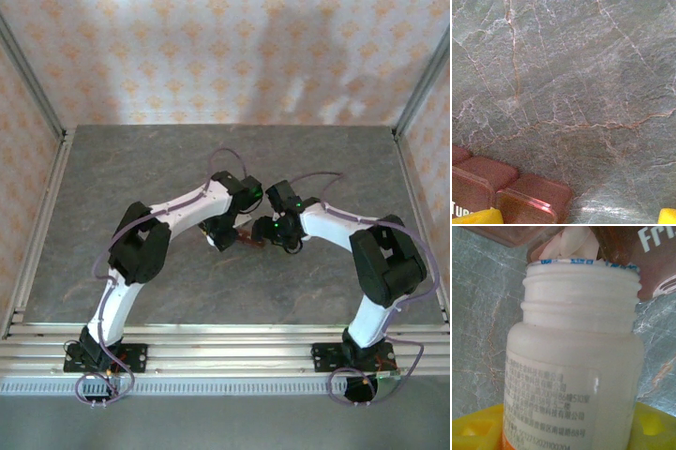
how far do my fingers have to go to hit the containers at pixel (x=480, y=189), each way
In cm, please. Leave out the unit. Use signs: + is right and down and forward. [-4.1, -1.2, +0.4]
